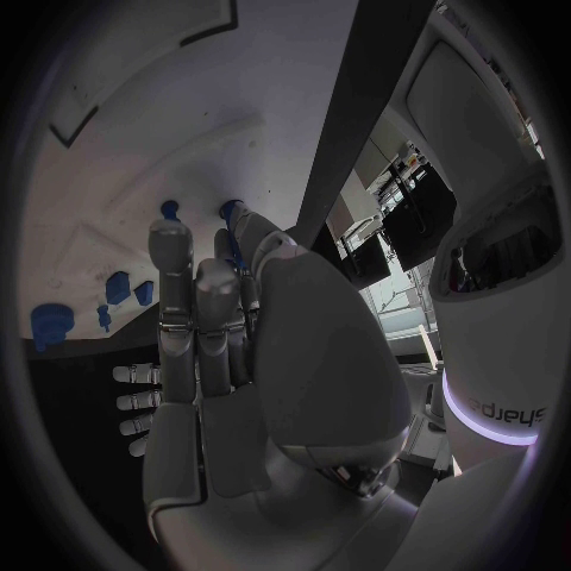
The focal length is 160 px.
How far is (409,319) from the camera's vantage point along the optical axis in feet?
10.296

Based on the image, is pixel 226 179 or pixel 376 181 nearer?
pixel 226 179

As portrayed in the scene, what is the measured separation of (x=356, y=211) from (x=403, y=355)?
3.970 metres

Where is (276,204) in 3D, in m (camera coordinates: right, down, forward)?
(-0.005, -0.070, 0.164)

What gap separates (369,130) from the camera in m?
0.121

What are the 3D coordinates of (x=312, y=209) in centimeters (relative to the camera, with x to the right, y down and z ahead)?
(4.8, -9.2, 23.4)

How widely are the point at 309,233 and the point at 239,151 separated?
25.7 cm

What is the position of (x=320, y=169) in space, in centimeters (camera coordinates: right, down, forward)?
(4.3, -10.1, 15.5)

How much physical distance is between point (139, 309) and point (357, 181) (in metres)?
1.707

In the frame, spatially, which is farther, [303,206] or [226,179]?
[303,206]

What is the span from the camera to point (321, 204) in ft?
0.760

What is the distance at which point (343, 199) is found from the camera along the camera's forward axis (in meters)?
1.279

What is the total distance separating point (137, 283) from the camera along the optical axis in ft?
0.415

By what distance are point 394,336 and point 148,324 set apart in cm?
479.8

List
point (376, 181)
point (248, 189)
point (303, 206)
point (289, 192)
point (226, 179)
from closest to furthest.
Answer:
point (226, 179)
point (248, 189)
point (289, 192)
point (303, 206)
point (376, 181)

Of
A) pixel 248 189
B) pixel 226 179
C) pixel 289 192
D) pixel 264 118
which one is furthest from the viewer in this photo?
pixel 289 192

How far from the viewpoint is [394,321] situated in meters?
3.471

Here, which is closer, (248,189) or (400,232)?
(248,189)

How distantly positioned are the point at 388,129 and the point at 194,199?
102.1 cm

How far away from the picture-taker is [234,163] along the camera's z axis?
0.091 m

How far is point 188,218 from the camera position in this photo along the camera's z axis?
0.107 meters

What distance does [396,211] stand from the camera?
0.918m
